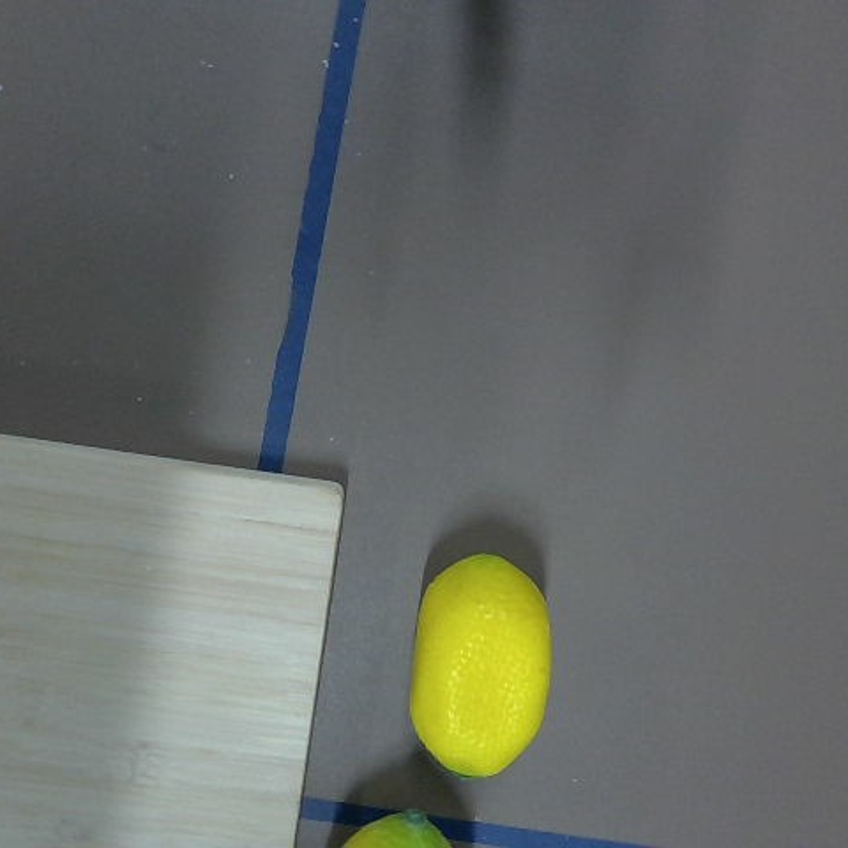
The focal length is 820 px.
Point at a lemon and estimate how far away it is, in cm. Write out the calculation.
Pixel: (483, 643)
Edges: (473, 776), (490, 554)
Apparent size = sqrt((490 - 473)^2 + (776 - 554)^2) = 223 px
Real size ≈ 8.2 cm
Depth = focal length * real size / apparent size = 820 * 8.2 / 223 = 30.2 cm
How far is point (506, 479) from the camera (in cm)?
33.4
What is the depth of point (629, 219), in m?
0.324
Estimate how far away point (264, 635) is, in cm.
32.2
